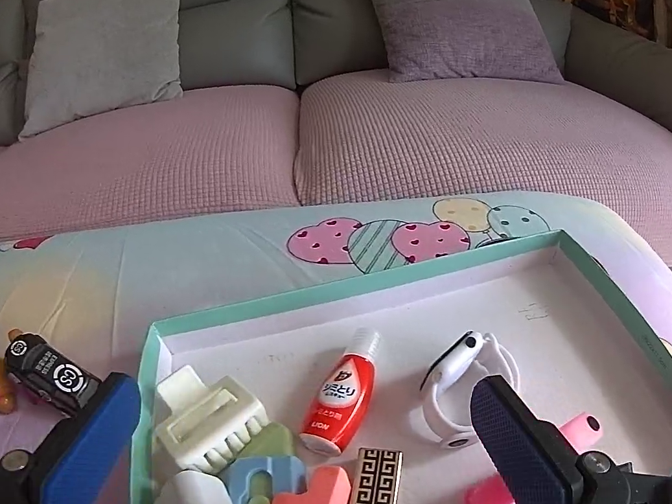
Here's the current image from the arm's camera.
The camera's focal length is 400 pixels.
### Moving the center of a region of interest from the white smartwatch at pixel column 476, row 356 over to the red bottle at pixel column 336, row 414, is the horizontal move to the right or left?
Left.

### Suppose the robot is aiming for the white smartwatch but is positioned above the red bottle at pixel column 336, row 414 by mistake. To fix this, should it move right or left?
Right.

